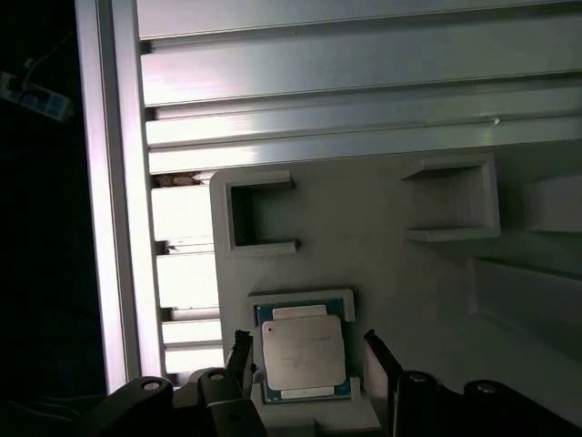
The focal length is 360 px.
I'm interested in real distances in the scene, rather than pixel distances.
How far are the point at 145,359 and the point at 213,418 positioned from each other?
156 millimetres

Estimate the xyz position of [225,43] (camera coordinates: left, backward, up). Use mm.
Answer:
(37, -211, 107)

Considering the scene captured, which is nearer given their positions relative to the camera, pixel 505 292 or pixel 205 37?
pixel 505 292

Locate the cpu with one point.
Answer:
(305, 356)

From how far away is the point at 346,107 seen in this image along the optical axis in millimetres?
209

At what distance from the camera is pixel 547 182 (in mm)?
182

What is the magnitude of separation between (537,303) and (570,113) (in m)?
0.13

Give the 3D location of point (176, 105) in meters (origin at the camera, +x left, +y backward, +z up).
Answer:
(0.066, -0.212, 0.071)

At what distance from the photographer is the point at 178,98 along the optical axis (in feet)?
0.69

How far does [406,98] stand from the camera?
0.21 metres

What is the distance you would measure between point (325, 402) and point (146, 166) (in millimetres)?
173

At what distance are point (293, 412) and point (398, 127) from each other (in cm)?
17.5

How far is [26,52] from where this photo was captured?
105.9 cm

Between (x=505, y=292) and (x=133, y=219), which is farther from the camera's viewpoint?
(x=133, y=219)

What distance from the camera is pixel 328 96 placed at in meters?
0.21

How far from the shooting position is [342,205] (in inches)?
7.96

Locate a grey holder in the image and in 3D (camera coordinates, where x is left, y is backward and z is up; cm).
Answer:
(409,274), at (-6.7, -20.1, -2.7)

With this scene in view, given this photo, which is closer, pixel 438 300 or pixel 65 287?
pixel 438 300

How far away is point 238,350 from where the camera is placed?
0.13 m
